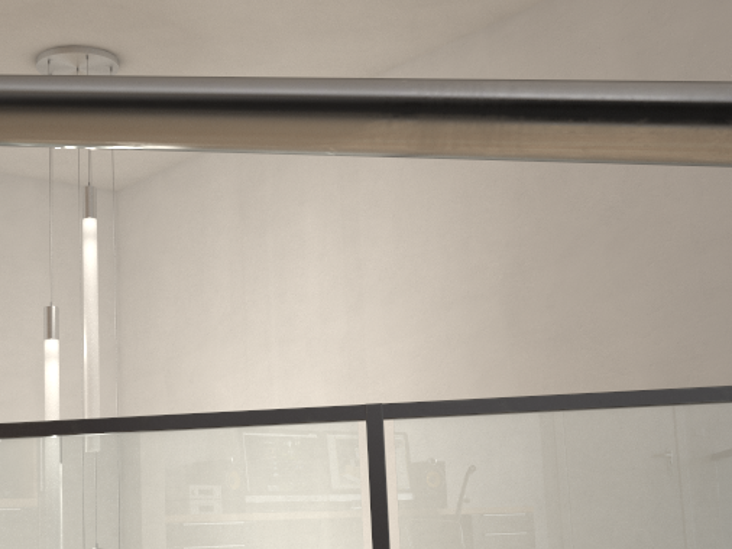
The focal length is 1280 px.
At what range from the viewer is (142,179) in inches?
294

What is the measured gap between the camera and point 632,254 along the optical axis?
15.8 feet

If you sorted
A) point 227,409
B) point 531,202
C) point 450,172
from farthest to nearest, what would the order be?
point 227,409
point 450,172
point 531,202

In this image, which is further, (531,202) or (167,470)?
(531,202)

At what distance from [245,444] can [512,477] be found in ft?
2.77

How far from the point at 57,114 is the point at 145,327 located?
716 cm

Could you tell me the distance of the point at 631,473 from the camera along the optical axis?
396cm

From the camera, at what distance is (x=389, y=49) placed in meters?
5.70

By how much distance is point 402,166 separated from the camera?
5814 mm

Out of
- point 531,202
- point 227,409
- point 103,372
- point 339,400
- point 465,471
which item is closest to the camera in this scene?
point 465,471

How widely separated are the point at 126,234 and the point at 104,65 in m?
2.08

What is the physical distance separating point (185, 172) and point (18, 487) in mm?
3326

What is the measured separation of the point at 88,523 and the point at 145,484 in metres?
0.22

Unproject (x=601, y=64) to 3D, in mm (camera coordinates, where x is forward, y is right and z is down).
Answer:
(5032, 903, -808)

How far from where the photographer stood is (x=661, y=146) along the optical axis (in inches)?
9.3

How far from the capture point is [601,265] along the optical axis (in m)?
4.93

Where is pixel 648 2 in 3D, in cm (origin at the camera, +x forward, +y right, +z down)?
(490, 105, -102)

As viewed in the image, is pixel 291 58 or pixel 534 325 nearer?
pixel 534 325

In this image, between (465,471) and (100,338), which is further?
(100,338)

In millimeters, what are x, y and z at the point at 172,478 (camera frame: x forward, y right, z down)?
(4031, -614, 651)

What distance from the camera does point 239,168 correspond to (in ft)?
22.2

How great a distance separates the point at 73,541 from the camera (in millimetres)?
4006

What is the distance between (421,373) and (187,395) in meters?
1.81
